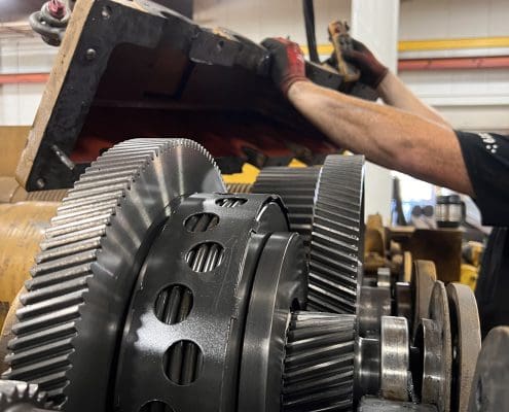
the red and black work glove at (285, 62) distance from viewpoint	204.3 cm
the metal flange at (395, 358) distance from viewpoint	114.5 cm
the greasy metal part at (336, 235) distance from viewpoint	138.1 cm
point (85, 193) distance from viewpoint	107.7 cm
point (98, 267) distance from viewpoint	99.6 cm
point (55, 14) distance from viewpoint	152.1 cm
